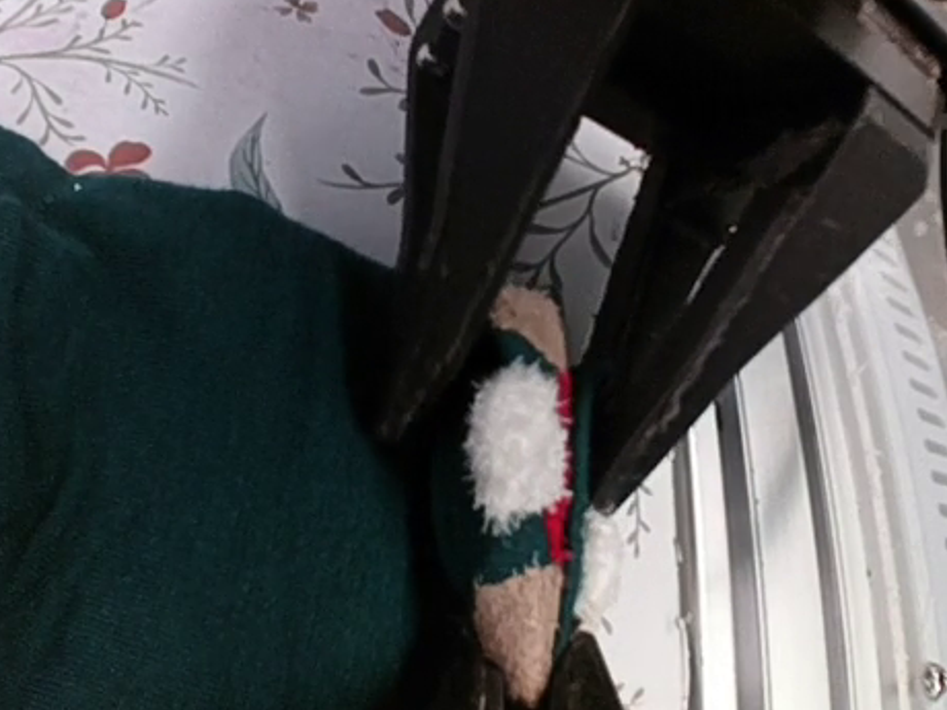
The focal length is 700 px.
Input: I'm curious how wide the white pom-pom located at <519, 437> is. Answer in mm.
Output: About 13 millimetres, judging by the image.
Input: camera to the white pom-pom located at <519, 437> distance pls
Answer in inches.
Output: About 3.5 inches from the camera.
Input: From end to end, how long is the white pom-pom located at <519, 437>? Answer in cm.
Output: Estimated 1.9 centimetres.
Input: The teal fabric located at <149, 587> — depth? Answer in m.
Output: About 0.072 metres.
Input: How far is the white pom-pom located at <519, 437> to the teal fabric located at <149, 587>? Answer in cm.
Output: Around 5.1 centimetres, point to point.
